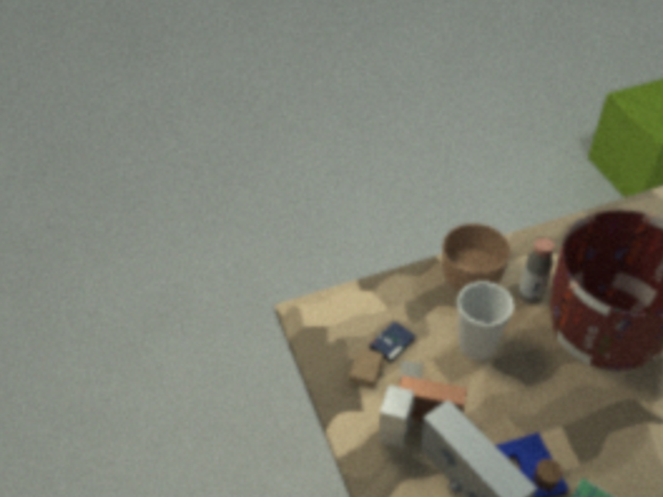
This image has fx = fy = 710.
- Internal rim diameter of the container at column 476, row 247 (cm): 11.3
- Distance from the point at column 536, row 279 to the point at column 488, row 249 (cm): 14.1
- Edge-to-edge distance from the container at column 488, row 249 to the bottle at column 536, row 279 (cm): 3.0
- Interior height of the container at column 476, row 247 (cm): 5.9
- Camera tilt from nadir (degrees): 43
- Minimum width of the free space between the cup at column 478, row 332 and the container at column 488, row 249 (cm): 6.7
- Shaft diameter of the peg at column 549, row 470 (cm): 3.5
